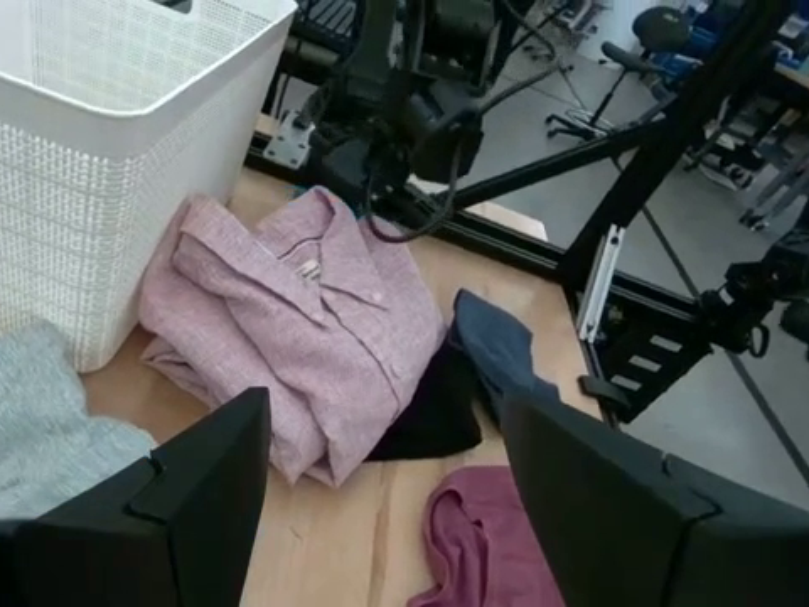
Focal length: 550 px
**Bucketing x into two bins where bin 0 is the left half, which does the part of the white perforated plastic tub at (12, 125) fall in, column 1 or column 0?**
Column 0.

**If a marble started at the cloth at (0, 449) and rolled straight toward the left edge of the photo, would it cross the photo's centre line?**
No.

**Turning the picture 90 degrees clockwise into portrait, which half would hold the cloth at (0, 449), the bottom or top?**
Top.

